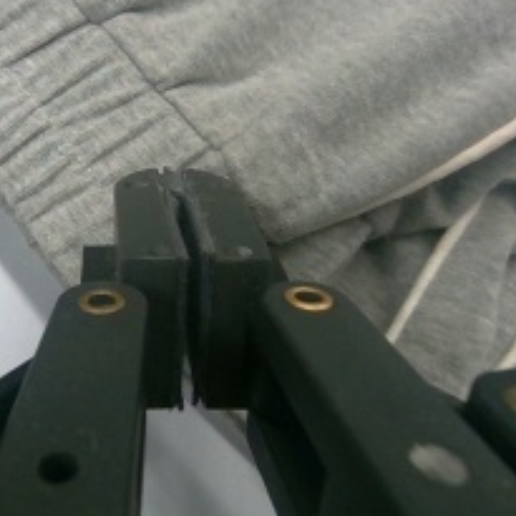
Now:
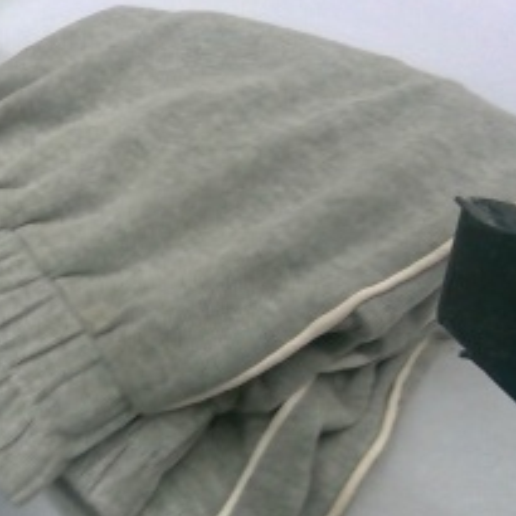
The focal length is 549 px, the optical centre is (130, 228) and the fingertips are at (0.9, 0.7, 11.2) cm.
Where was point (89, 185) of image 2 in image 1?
out of view
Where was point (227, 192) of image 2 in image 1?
out of view
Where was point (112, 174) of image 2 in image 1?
out of view
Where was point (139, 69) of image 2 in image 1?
out of view
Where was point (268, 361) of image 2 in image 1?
[463, 157]
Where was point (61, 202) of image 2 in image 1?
out of view
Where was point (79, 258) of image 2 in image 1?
[197, 59]
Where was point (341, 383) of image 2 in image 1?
out of view
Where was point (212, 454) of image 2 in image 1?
[346, 287]
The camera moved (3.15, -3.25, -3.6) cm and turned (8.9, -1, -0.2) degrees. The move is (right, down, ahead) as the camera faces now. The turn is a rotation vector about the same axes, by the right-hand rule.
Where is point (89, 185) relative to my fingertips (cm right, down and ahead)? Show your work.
In image 1: out of view, so can't triangulate
Depth ≈ 20.1 cm
Right of the camera = (x − centre x) × depth ÷ focal length = (89 − 130) × 20.1 ÷ 549 = -1.5 cm
Down from the camera = (y − centre y) × depth ÷ focal length = (185 − 228) × 20.1 ÷ 549 = -1.6 cm
From the fingertips = (right, down, depth) − fingertips = (-1.5, -1.6, 20.1) − (0.9, 0.7, 11.2) = (-2.4, -2.3, 8.9) cm
If I closed now, would that point be between the fingertips? no
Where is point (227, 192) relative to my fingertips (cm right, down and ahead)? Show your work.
In image 1: out of view, so can't triangulate
Depth ≈ 18.7 cm
Right of the camera = (x − centre x) × depth ÷ focal length = (227 − 130) × 18.7 ÷ 549 = 3.3 cm
Down from the camera = (y − centre y) × depth ÷ focal length = (192 − 228) × 18.7 ÷ 549 = -1.2 cm
From the fingertips = (right, down, depth) − fingertips = (3.3, -1.2, 18.7) − (0.9, 0.7, 11.2) = (2.4, -1.9, 7.5) cm
If I closed now, would that point be between the fingertips? no
